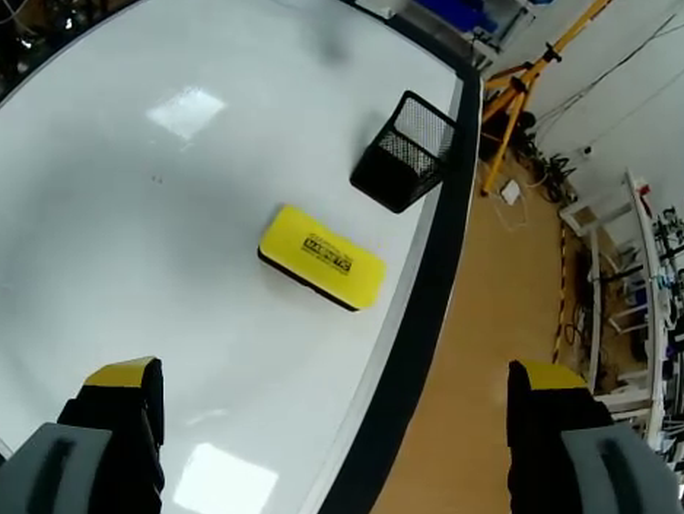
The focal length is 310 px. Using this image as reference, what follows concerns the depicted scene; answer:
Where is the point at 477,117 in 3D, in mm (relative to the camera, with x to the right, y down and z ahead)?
(263, -262, 505)

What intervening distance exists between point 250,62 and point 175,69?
10.2 centimetres

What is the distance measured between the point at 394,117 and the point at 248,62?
0.768 ft

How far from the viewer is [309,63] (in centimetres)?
37.7

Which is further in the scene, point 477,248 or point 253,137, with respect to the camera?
point 477,248

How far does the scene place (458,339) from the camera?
1314 millimetres

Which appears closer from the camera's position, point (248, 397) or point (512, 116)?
point (248, 397)

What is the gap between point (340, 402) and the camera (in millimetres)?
255

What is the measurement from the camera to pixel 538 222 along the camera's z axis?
1.868 m

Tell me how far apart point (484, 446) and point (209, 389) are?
1495 mm

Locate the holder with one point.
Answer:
(404, 151)

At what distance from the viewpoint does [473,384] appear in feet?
4.144

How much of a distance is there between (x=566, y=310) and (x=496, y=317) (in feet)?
2.699

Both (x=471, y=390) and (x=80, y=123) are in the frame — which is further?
(x=471, y=390)

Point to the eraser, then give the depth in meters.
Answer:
[321,256], 0.265 meters

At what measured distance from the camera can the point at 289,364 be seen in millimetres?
249

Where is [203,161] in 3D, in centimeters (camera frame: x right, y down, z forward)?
(-13.9, -9.3, 27.4)

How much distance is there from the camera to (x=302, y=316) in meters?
0.267

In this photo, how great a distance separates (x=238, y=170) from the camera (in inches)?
11.27
